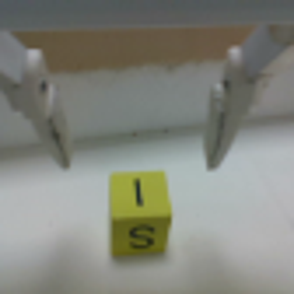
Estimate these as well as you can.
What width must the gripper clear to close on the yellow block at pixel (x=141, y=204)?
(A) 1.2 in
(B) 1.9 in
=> (A) 1.2 in
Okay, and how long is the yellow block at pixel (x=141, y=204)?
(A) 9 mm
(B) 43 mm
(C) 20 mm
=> (B) 43 mm
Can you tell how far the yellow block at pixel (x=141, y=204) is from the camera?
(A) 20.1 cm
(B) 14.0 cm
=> (A) 20.1 cm
